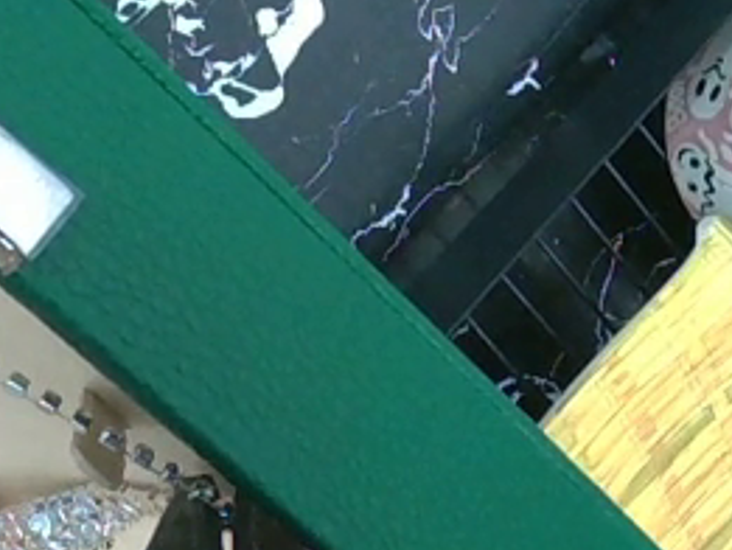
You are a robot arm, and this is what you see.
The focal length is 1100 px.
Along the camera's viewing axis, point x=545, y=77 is 382mm out.
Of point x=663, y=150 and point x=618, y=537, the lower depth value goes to point x=618, y=537.
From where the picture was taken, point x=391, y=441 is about 119mm away.
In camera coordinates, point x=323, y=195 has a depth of 343mm.
